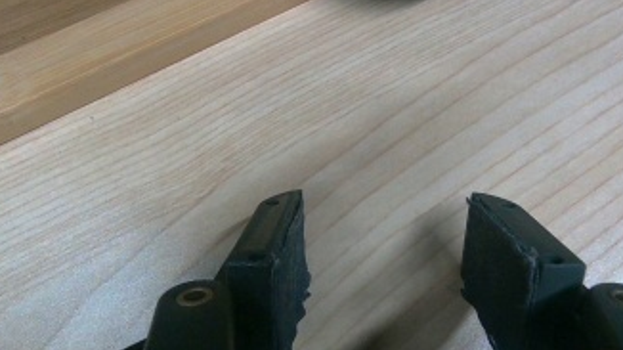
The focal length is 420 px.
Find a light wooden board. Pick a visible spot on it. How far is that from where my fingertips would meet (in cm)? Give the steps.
Where the fingertips would meet: pixel (383, 242), depth ≈ 11.4 cm
Light wooden board: pixel (37, 83), depth ≈ 11.7 cm
Ahead = object depth - fingertip depth = 11.7 - 11.4 = 0.3 cm
Right of the fingertips ≈ -9.8 cm
Down from the fingertips ≈ -4.5 cm
Straight-line distance = √(ahead² + right² + down²) = √(0.3² + (-9.8)² + (-4.5)²) = 10.8 cm
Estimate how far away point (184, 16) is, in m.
0.127
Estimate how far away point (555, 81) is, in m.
0.132
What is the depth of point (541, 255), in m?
0.070
